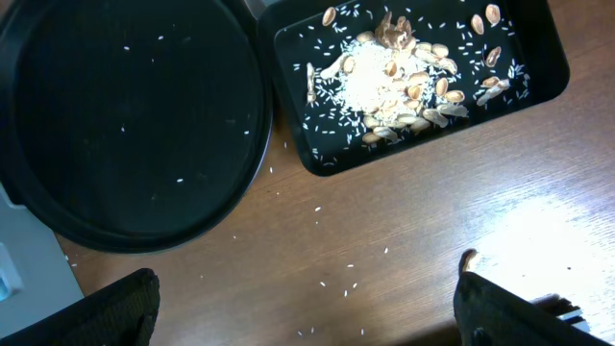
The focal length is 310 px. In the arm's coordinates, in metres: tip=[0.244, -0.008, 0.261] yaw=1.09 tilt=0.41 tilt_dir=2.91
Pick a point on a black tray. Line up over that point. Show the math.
Black tray: at (532, 46)
Spot straight below the gripper: (330, 195)
Offset right in the picture ≈ 0.207 m
Offset up in the picture ≈ 0.159 m
Picture right, in the arm's axes = (cos(yaw), sin(yaw)) = (cos(1.09), sin(1.09)) = (0.462, 0.887)
Picture up, in the arm's axes = (-sin(yaw), cos(yaw)) = (-0.887, 0.462)
Move = offset right · picture right + offset up · picture up = 0.207 · (0.462, 0.887) + 0.159 · (-0.887, 0.462) = (-0.045, 0.257) m
New position = tip + move = (0.244, -0.008) + (-0.045, 0.257) = (0.199, 0.249) m
Length of the move = √((-0.045)² + 0.257²) = 0.261 m
Lined up before moving (within 0.02 m)? 0.261 ≥ 0.02, so no
